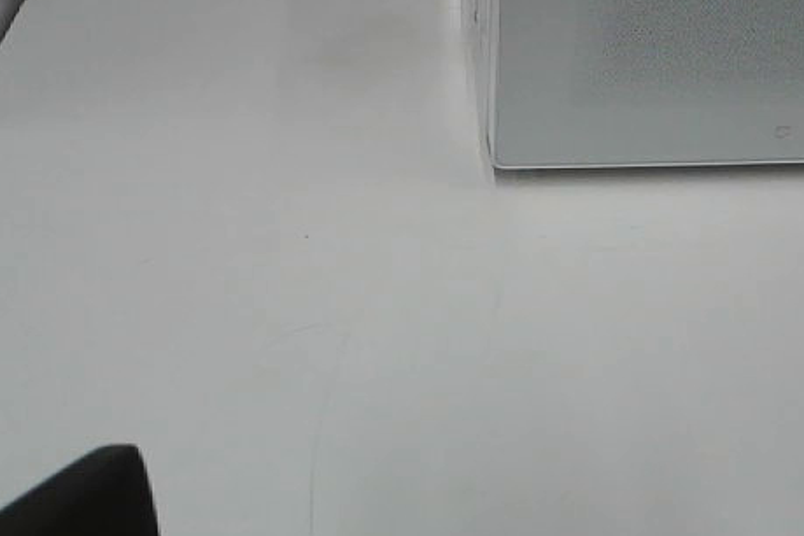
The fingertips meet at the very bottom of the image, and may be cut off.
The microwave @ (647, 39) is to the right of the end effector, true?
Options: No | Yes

Yes

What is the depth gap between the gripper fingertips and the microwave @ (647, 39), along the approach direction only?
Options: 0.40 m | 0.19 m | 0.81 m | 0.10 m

0.40 m

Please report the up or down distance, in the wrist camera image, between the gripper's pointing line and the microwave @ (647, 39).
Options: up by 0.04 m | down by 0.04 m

up by 0.04 m

